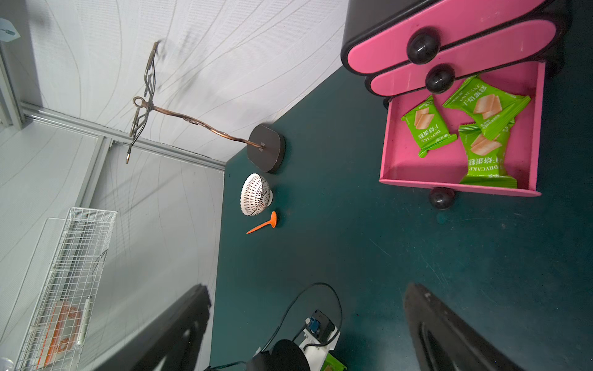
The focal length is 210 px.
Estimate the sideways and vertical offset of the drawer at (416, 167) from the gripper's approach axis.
18.0cm to the right; 4.2cm down
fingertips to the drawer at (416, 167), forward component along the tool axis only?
Approximately 24.4cm
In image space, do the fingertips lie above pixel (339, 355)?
Yes
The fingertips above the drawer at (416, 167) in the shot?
No
